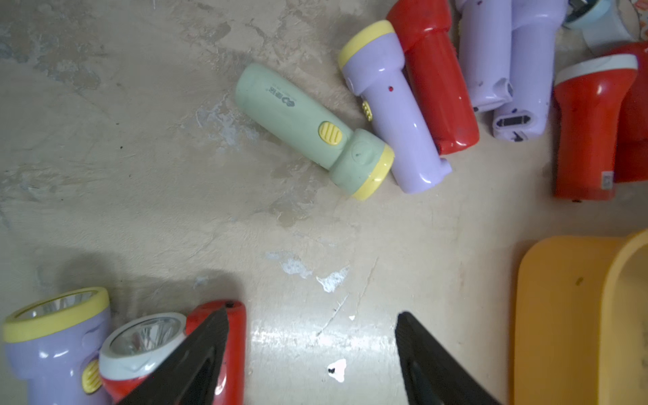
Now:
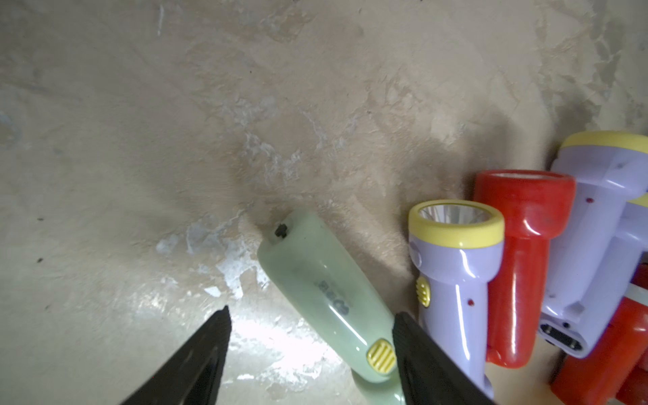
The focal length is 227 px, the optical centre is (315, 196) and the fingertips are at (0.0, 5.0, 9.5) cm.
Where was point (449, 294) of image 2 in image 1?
[375, 91]
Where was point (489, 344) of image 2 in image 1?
[436, 135]
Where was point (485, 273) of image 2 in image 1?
[393, 62]
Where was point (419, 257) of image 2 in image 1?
[350, 81]
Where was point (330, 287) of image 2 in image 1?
[277, 90]
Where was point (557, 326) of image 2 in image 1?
[507, 115]
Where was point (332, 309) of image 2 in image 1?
[283, 104]
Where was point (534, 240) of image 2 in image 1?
[429, 35]
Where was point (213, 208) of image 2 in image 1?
[208, 97]
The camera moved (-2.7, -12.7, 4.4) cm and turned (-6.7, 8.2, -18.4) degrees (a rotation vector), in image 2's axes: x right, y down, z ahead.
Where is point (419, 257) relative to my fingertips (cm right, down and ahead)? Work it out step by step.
Match in image 1: (350, 81)
Lens distortion: small
Without the rotation = (350, 81) rotated by (6.7, -8.2, 18.4) degrees = (359, 62)
Disparity in y = 62 - 257 = -195 px
Pixels from centre = 62 - 196 = -134 px
Depth = (focal length * move down - pixels from centre * move ahead) / disparity = (227 * (-12.7) - (-134) * 4.4) / (-195) = (-2882.9 - (-589.6)) / (-195) = -2293.3 / (-195) = 11.8 cm
Right of the camera: about 5.4 cm
Down from the camera: about 2.9 cm
Offset = (right, down, depth) - fingertips = (5.4, 2.9, 11.8) - (0.0, 5.0, 9.5) = (5.4, -2.1, 2.3) cm
Is that point where the fingertips would close? no
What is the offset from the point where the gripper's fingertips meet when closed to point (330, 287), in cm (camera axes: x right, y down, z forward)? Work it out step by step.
Match in image 1: (277, 90)
Lens distortion: small
Without the rotation = (277, 90) rotated by (6.7, -8.2, 18.4) degrees = (283, 40)
Disparity in y = 40 - 287 = -247 px
Pixels from centre = 40 - 196 = -156 px
Depth = (focal length * move down - pixels from centre * move ahead) / disparity = (227 * (-12.7) - (-156) * 4.4) / (-247) = (-2882.9 - (-686.4)) / (-247) = -2196.5 / (-247) = 8.9 cm
Right of the camera: about 0.6 cm
Down from the camera: about 3.3 cm
Offset = (right, down, depth) - fingertips = (0.6, 3.3, 8.9) - (0.0, 5.0, 9.5) = (0.6, -1.7, -0.6) cm
Is that point where the fingertips would close? no
